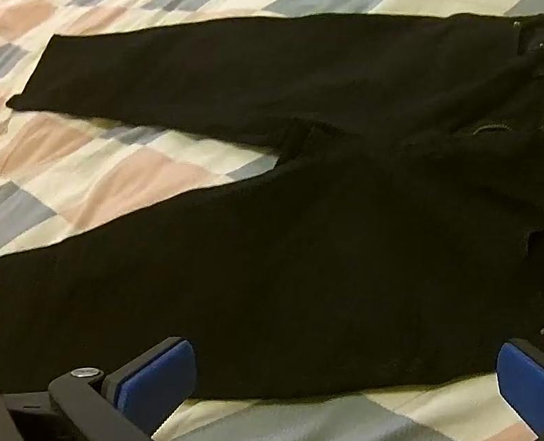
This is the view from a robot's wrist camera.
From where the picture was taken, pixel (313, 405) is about 371 millimetres away.
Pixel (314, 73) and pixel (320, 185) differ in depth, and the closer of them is pixel (320, 185).
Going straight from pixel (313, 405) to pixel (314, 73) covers 352 millimetres.
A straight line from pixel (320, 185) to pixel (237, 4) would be 370 millimetres long.
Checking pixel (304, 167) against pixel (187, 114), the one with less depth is pixel (304, 167).
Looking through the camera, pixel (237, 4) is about 678 millimetres away.
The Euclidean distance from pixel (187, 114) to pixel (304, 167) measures 198 millimetres.
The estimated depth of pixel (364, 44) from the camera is 545 millimetres.
